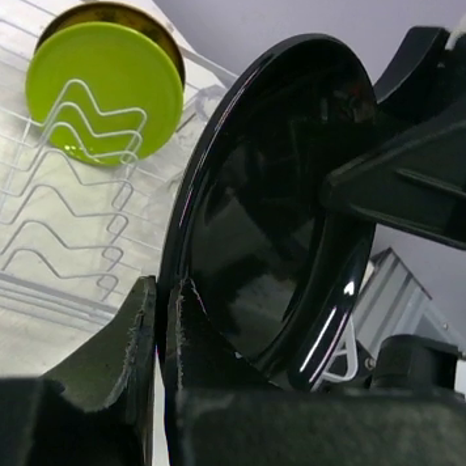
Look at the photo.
The lime-green plate at (123,68) is approximately 14.8 centimeters in width.
Between the black plate at (275,266) and the lime-green plate at (123,68), the object deeper in the scene is the lime-green plate.
